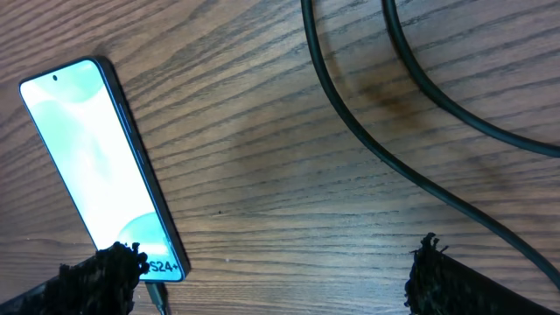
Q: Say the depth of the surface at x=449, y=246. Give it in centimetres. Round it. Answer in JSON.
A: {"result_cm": 15}
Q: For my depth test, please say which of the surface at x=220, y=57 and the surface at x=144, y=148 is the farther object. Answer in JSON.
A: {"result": "surface at x=144, y=148"}
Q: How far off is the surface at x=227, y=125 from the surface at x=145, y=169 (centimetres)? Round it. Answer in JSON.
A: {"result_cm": 6}
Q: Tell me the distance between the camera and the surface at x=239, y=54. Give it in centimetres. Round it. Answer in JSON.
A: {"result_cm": 14}
